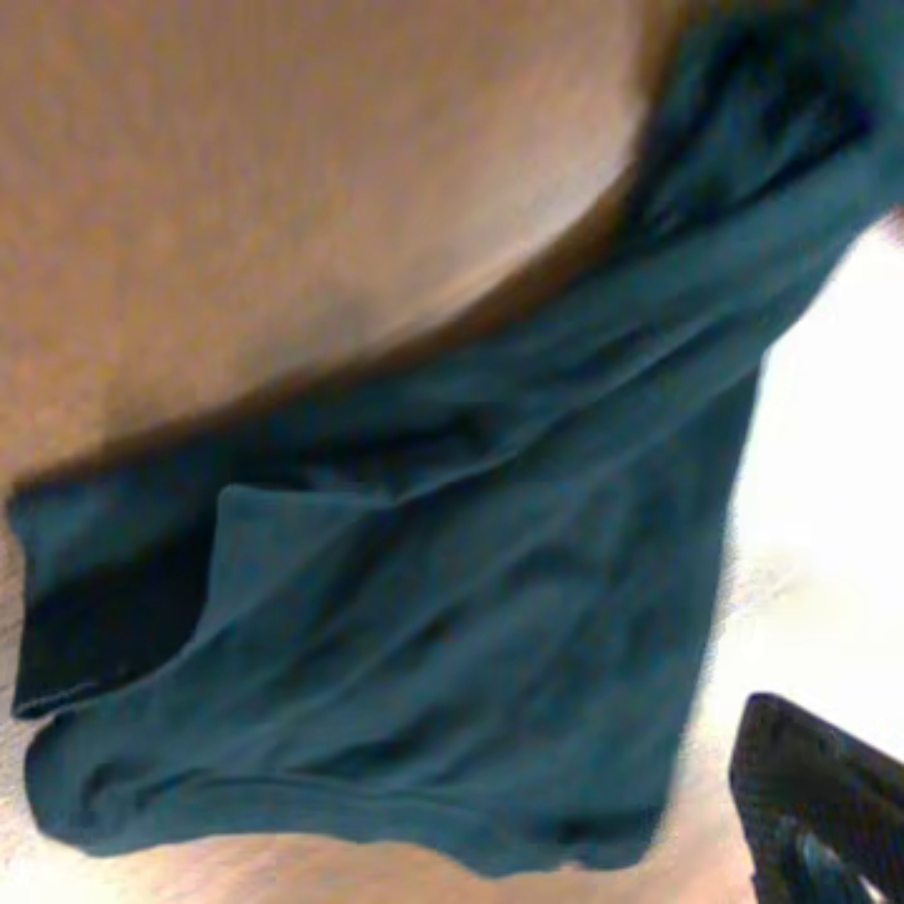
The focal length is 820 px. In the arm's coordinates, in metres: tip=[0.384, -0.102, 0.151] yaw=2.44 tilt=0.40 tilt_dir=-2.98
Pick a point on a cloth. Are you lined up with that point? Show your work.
Cloth: at (370, 601)
Where the gripper would land: (223, 491)
Offset right in the image ~ 0.048 m
Offset up in the image ~ -0.042 m
Image right, in the arm's axes = (cos(yaw), sin(yaw)) = (cos(2.44), sin(2.44)) = (-0.764, 0.645)
Image up, in the arm's axes = (-sin(yaw), cos(yaw)) = (-0.645, -0.764)
Move = offset right * image right + offset up * image up = 0.048 * (-0.764, 0.645) + (-0.042) * (-0.645, -0.764) = (-0.010, 0.063) m
Goal = tip + move = (0.384, -0.102) + (-0.010, 0.063) = (0.374, -0.039) m
Distance to move = sqrt((-0.010)**2 + 0.063**2) = 0.064 m
Lined up (within 0.02 m)? 0.064 >= 0.02, so no
